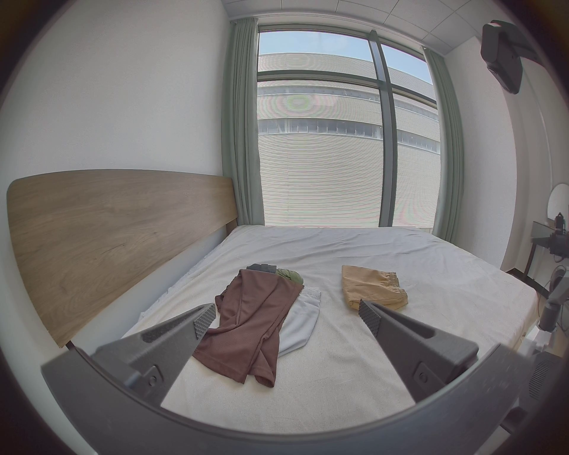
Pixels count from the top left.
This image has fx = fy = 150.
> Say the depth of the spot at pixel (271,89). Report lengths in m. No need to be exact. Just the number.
1.3
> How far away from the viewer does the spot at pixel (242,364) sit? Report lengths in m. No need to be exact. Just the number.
0.3
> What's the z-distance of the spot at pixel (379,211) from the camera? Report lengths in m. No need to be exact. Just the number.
1.6
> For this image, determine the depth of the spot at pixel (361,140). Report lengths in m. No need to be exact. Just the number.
1.4
